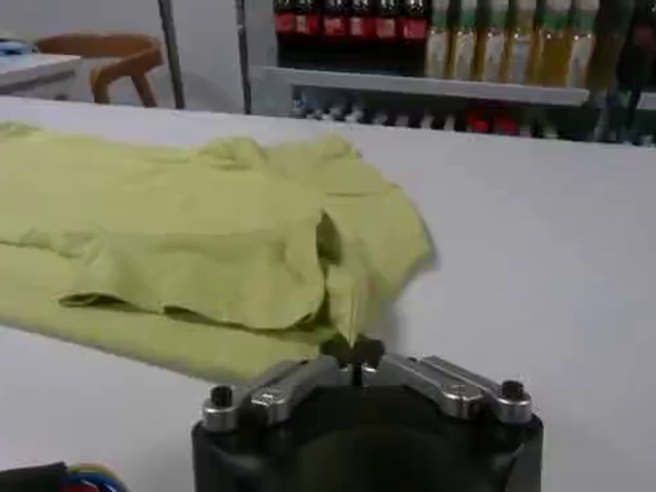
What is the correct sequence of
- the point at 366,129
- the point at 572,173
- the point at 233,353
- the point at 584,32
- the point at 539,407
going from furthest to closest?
1. the point at 584,32
2. the point at 366,129
3. the point at 572,173
4. the point at 233,353
5. the point at 539,407

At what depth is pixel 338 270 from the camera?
0.286 meters

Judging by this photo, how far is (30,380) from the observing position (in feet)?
0.716

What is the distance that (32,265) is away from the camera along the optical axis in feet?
1.013

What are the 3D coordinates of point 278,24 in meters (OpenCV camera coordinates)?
(-0.139, -0.624, 1.263)

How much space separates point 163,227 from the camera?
1.177 feet

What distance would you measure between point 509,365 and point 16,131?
1.949ft

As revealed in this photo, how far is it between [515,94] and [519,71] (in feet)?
0.195

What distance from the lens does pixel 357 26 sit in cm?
120.7

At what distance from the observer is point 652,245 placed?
336 millimetres

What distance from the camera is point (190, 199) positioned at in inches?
15.72

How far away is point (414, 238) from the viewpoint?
335mm

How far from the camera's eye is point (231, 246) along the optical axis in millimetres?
302

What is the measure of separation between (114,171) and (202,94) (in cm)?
175.1

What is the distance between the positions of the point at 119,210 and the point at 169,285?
0.140m

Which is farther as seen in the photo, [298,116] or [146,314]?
[298,116]

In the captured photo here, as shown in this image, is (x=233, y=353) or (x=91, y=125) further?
(x=91, y=125)

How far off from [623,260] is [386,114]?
1.220 meters

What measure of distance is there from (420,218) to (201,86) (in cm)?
191.6

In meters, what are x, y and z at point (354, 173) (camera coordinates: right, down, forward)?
(0.027, -0.073, 0.448)

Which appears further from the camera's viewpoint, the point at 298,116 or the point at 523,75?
the point at 298,116

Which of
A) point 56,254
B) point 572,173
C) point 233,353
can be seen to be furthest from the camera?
point 572,173

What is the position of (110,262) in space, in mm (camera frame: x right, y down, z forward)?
(-140, 11, 287)
